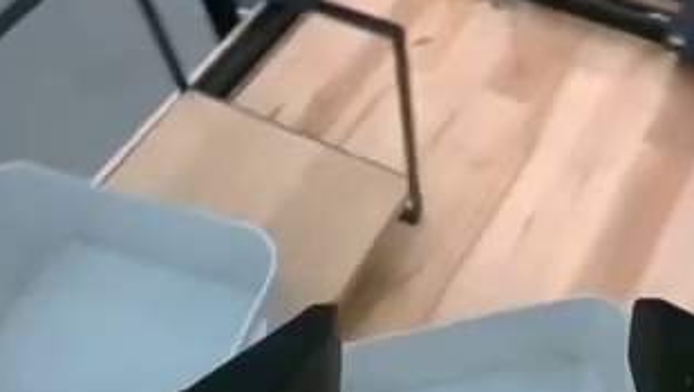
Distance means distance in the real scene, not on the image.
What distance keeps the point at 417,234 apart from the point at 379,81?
0.489 feet

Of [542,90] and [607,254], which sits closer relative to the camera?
[607,254]

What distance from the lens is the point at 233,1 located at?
2.205 ft

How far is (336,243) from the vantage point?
47.4cm

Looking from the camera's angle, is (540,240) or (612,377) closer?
(612,377)

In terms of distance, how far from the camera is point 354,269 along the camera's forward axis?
46.2 cm

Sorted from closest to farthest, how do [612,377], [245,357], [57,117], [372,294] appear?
[245,357] → [612,377] → [372,294] → [57,117]

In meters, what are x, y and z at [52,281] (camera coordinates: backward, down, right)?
(-0.491, 0.056, -0.190)

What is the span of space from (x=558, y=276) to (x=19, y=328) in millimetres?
353

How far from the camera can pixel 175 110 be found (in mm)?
559

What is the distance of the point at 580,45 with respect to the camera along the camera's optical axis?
23.41 inches

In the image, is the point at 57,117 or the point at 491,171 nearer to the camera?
the point at 491,171

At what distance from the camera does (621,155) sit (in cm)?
52.9

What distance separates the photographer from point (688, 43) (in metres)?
0.551

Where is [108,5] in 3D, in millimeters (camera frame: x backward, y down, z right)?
(-2028, -512, -635)

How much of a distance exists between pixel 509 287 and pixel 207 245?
20.1cm

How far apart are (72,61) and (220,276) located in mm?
1639

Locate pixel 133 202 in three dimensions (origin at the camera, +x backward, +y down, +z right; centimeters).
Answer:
(-42.8, 0.4, -12.1)

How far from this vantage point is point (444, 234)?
51.6cm

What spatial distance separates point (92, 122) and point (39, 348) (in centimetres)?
140.5

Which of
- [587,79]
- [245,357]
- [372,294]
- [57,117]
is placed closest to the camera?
[245,357]

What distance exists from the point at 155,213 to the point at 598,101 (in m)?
0.347

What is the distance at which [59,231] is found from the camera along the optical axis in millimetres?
480
